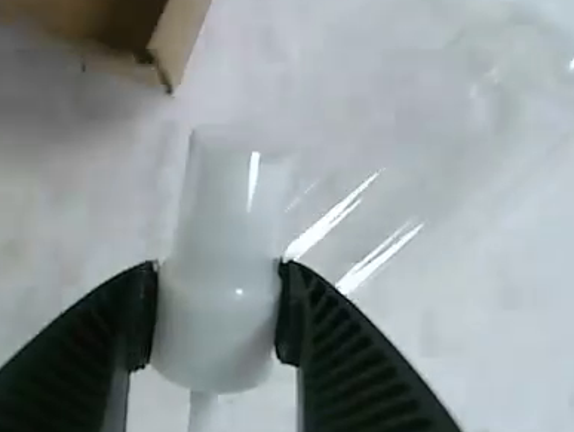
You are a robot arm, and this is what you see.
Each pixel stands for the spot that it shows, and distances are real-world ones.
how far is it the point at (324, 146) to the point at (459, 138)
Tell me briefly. It's about 4.0 cm.
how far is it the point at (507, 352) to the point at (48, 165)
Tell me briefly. It's about 14.8 cm.
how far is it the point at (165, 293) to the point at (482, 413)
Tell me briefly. It's about 12.2 cm.
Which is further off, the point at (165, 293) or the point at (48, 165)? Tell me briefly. Farther: the point at (48, 165)
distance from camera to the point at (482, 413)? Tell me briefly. Somewhere near 20.7 cm.
